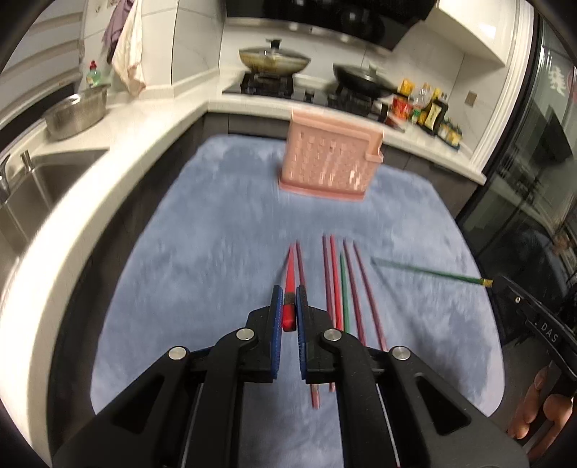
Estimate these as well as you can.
Q: How far back from the lens is the spot at (461, 322)? Measure in cm. Leave out the unit.
A: 29
Q: How far back from the lens is the spot at (264, 124)? Measure in cm. Leave out the unit.
A: 70
Q: How far back from the lens is the spot at (185, 304)? Measure in cm. Leave out the unit.
A: 25
Q: How far back from the lens is the spot at (217, 243)? Measure in cm. Leave out the unit.
A: 32
